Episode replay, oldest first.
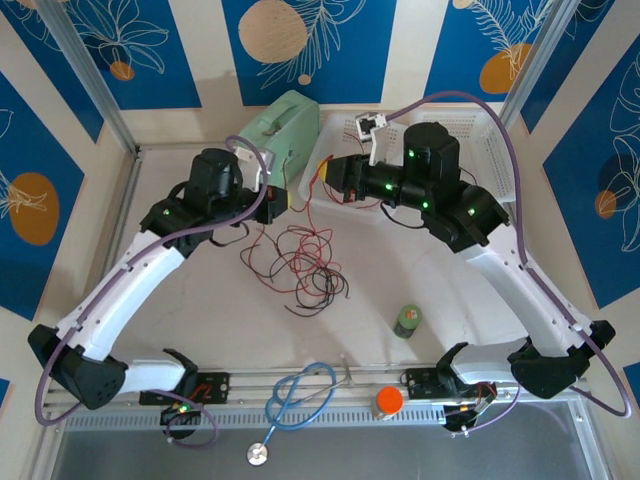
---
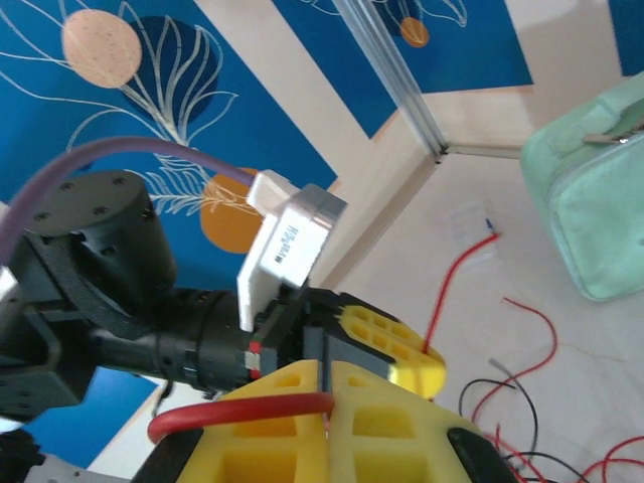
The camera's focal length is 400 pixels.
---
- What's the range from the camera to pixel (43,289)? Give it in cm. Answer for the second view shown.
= 19.8
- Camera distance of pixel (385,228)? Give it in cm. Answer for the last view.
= 83.8
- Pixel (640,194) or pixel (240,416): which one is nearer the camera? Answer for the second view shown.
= pixel (240,416)
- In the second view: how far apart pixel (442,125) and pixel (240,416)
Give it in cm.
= 90.2
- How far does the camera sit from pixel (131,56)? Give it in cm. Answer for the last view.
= 59.0
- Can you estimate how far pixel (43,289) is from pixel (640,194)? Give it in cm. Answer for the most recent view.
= 48.5
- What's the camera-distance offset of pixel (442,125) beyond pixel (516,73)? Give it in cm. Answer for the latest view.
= 23.8
